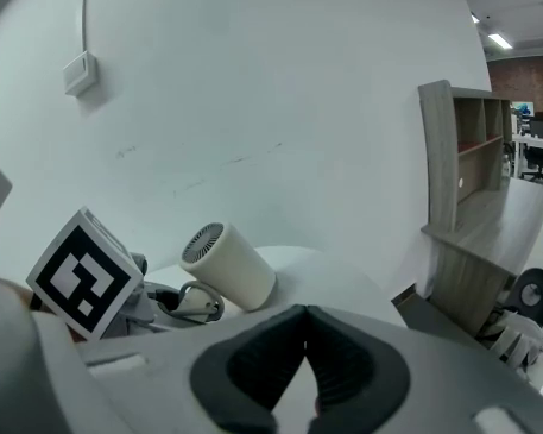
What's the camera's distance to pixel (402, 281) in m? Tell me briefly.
Close to 0.751 m.
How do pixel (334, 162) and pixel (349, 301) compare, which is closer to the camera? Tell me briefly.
Pixel (349, 301) is in front.
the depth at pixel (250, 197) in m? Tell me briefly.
Close to 0.494 m.
